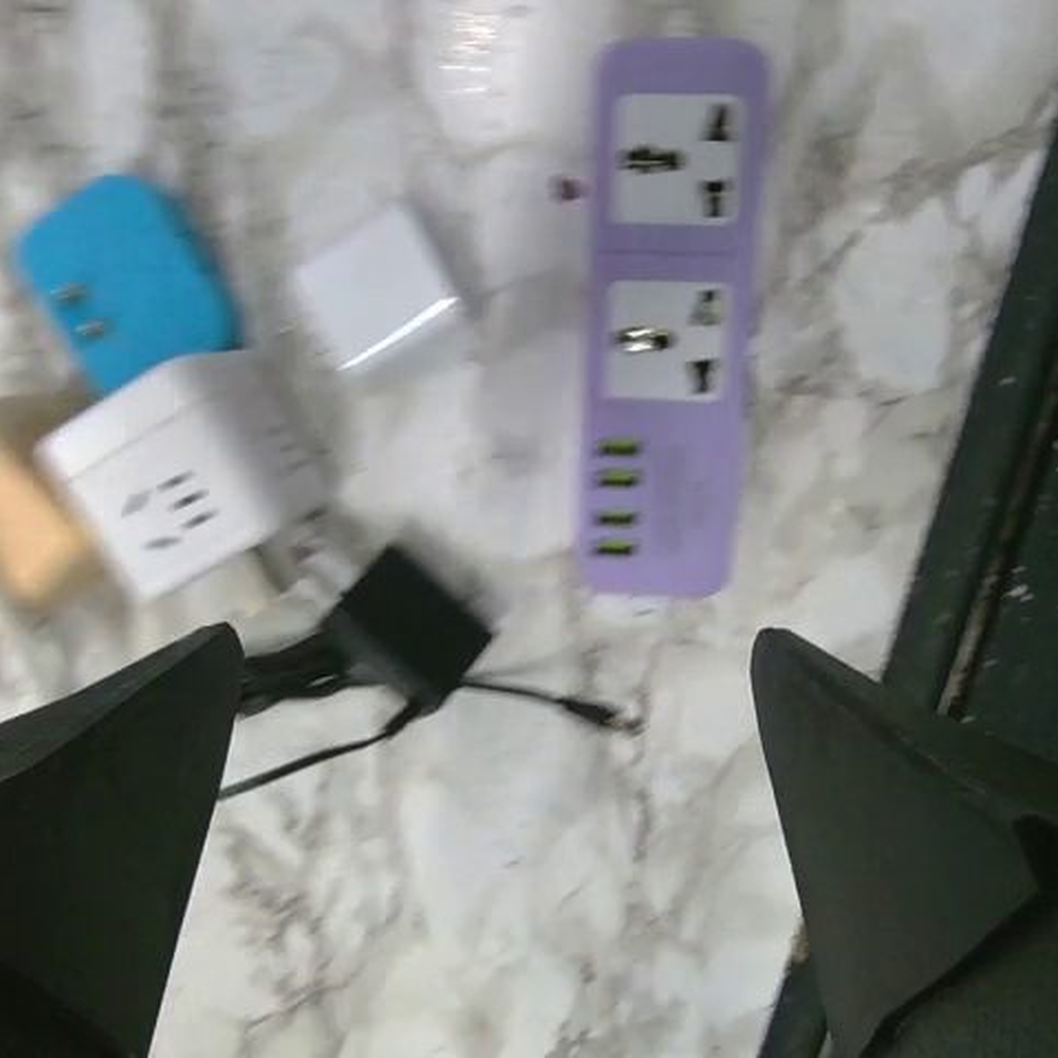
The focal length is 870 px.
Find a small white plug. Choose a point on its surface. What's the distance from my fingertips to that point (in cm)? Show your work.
Where the fingertips would meet: at (494, 649), depth ≈ 14.9 cm
Small white plug: at (378, 294), depth ≈ 25.9 cm
Ahead = object depth - fingertip depth = 25.9 - 14.9 = 11.0 cm
Right of the fingertips ≈ -4.0 cm
Down from the fingertips ≈ -9.2 cm
Total distance = sqrt(ahead^2 + right^2 + down^2) = sqrt(11.0^2 + (-4.0)^2 + (-9.2)^2) = 14.9 cm
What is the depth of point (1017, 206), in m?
0.26
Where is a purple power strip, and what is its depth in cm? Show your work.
Pixel: (660, 309)
Edge pixels: (590, 313), (755, 319)
Apparent size = sqrt((755 - 590)^2 + (319 - 313)^2) = 165 px
Actual size ≈ 4.8 cm
Distance from the camera = focal length * actual size / apparent size = 870 * 4.8 / 165 = 25.3 cm
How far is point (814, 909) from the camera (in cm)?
11.9
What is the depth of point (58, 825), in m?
0.09
